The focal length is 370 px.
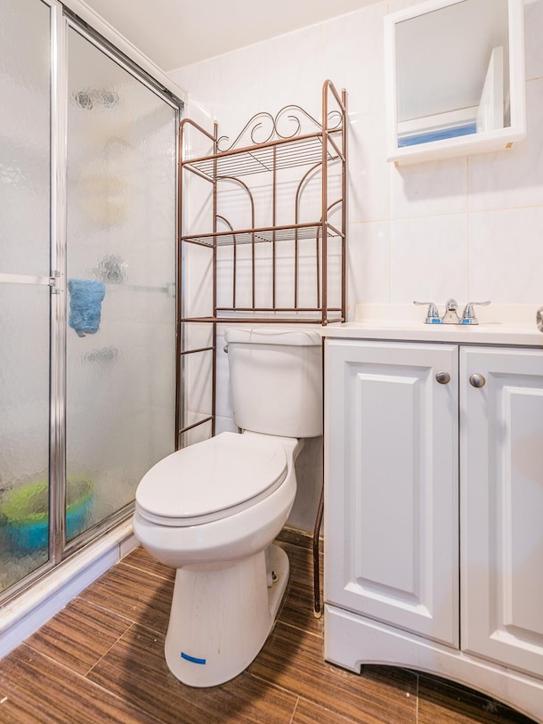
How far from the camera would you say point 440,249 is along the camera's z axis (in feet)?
4.12

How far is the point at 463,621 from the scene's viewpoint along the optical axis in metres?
0.81

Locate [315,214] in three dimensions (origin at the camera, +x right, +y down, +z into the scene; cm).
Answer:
(17, -58, 145)

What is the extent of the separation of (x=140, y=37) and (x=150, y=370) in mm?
1369

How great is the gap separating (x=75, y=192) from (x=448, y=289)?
128cm

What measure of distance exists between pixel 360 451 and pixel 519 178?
998 millimetres

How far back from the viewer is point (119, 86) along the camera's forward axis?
1370 millimetres

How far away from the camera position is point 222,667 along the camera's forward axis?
2.96 feet

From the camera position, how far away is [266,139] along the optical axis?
1.53m

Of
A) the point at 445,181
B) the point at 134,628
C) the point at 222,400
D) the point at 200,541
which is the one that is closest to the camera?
the point at 200,541

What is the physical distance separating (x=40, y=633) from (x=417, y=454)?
1130 mm

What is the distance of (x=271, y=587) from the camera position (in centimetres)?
116

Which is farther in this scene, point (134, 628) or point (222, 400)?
point (222, 400)

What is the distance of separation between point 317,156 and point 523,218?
2.46 ft

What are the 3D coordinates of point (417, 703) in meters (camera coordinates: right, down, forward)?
(0.34, 0.79, 0.86)

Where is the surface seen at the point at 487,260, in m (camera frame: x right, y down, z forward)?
(0.70, -0.33, 1.20)

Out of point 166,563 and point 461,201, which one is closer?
point 166,563

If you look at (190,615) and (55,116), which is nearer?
(190,615)

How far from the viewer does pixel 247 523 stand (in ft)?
2.74

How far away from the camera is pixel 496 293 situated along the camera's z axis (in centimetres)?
119

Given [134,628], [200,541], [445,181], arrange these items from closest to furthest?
1. [200,541]
2. [134,628]
3. [445,181]

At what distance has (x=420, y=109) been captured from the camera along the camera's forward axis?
121 centimetres

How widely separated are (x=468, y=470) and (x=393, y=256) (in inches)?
31.7
